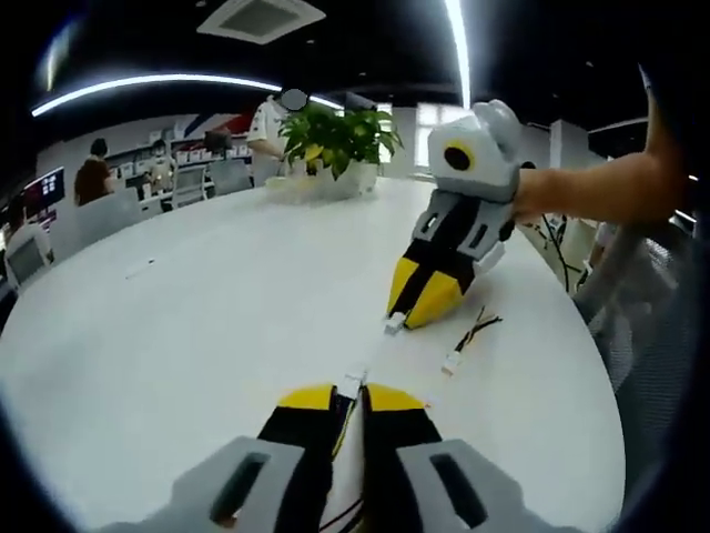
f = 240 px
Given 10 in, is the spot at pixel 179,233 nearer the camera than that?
nope

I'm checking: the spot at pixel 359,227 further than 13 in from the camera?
yep

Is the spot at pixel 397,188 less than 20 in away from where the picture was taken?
nope

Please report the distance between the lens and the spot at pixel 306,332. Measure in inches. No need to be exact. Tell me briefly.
From the viewpoint of this photo, the spot at pixel 306,332 is 7 in away.

